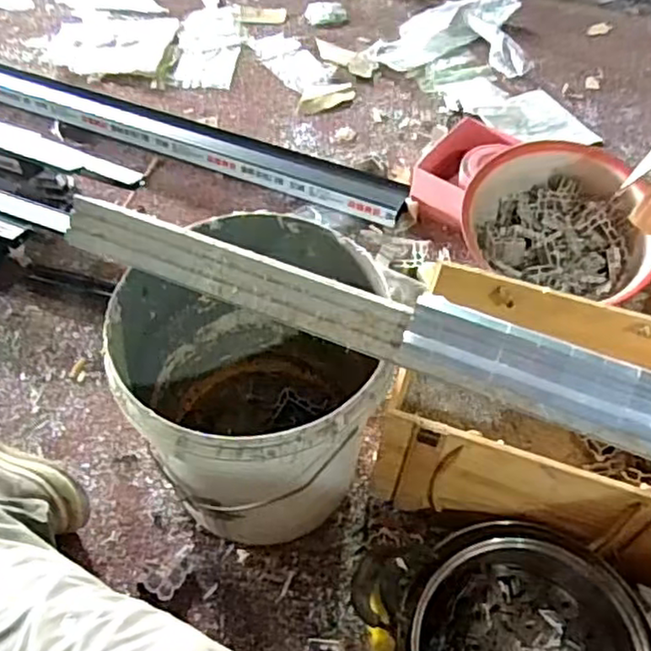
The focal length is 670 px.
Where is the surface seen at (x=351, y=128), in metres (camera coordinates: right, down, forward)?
(0.055, -0.422, 1.434)

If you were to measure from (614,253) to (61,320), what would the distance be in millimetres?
883

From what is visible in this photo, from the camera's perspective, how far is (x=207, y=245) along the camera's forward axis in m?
0.682

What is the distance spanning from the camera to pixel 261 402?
93.5cm

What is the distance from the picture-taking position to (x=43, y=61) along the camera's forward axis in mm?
1577

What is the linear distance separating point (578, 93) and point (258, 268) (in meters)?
1.209

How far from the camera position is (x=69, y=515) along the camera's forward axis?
817 mm

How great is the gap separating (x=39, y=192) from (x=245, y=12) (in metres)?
0.816

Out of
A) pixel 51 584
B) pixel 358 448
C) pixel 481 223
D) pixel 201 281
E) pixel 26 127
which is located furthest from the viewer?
pixel 26 127

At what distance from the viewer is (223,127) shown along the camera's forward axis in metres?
1.444

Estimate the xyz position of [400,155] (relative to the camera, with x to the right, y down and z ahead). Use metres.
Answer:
(0.155, -0.354, 1.395)

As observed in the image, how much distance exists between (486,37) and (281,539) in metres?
1.349

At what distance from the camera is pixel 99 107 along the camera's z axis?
1442 mm

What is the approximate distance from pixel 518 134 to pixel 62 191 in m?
0.940

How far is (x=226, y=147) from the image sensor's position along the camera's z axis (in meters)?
1.357

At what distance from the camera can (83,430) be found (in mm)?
960

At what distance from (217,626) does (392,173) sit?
0.889 m

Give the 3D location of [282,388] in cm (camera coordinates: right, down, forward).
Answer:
(-6.2, 9.0, 95.5)

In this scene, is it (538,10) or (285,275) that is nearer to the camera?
(285,275)

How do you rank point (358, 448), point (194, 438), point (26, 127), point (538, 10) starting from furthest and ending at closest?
point (538, 10)
point (26, 127)
point (358, 448)
point (194, 438)

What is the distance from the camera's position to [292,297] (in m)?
0.655

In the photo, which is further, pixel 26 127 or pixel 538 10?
pixel 538 10

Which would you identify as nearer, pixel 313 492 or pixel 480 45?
pixel 313 492
